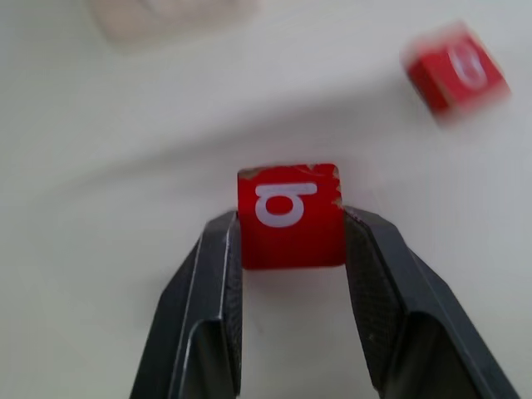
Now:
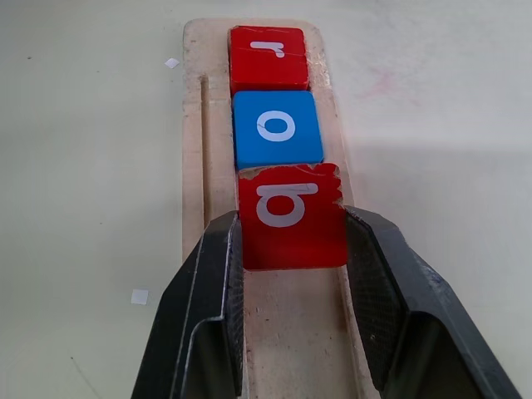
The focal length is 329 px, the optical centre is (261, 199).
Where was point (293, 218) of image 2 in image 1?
moved
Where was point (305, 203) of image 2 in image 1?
moved
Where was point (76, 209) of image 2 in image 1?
out of view
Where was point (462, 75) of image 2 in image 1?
out of view
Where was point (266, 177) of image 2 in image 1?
moved
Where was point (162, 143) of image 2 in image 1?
out of view
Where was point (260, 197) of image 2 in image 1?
moved
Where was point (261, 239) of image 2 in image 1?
moved
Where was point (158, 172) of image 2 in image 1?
out of view
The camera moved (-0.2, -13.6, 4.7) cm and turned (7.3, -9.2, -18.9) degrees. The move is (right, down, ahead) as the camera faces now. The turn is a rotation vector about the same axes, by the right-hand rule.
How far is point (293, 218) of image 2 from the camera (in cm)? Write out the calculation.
In image 1: it moved, so can't triangulate
Depth by eye ≈ 9.6 cm
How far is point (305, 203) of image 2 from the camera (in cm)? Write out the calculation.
In image 1: it moved, so can't triangulate
Depth by eye ≈ 9.7 cm
